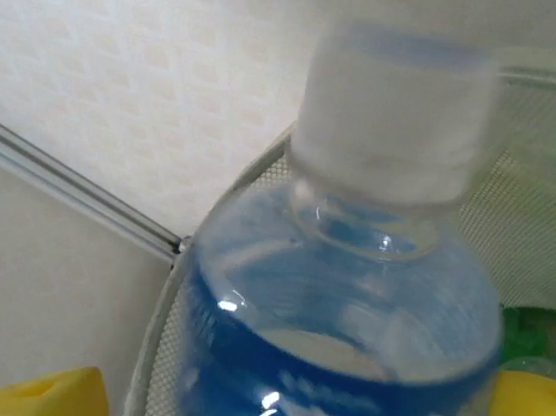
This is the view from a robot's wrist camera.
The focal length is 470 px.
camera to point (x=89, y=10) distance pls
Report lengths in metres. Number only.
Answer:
0.412
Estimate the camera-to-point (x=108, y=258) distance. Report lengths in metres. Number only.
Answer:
0.784
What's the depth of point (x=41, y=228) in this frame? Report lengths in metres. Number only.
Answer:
0.706
